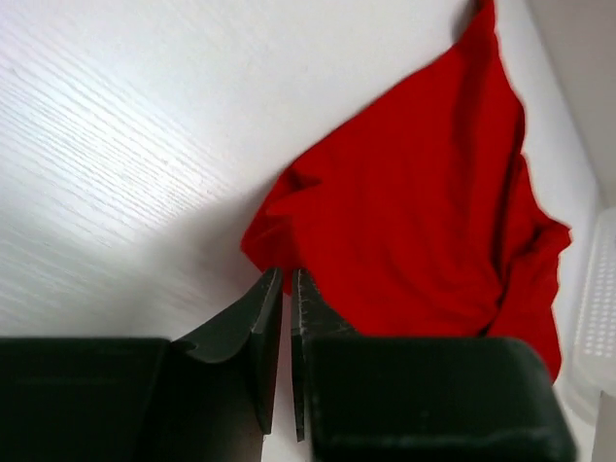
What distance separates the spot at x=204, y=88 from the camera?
19.4 cm
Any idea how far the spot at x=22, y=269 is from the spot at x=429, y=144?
29.0 cm
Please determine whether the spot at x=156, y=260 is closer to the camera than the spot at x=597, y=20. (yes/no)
yes
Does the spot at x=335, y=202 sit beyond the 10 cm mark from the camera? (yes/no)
yes
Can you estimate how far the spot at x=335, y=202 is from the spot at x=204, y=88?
10.8 cm
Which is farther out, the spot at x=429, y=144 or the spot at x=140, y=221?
the spot at x=429, y=144
